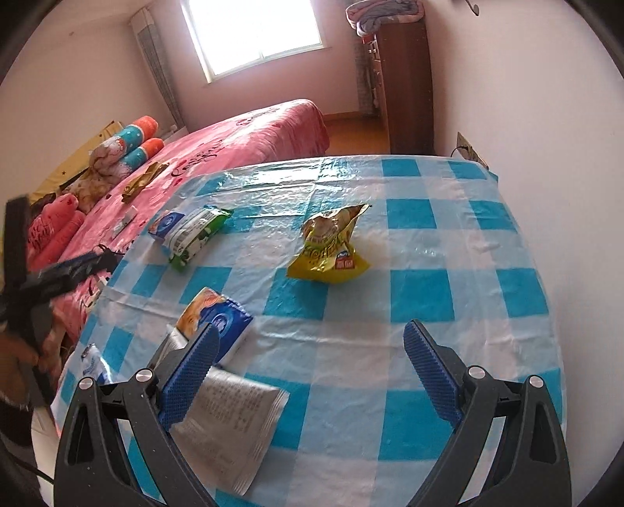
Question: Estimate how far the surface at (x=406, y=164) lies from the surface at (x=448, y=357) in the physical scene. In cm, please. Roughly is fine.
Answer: 33

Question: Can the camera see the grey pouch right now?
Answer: yes

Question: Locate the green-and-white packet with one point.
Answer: (x=194, y=233)

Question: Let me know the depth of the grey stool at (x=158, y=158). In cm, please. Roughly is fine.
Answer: can't see any grey stool

